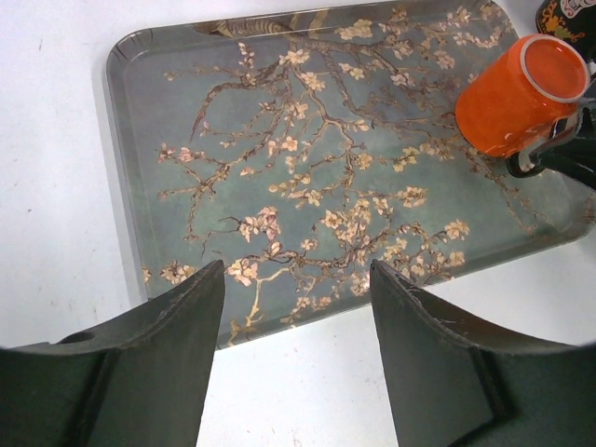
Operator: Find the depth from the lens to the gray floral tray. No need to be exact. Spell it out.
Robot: Three hundred fifty-one millimetres.
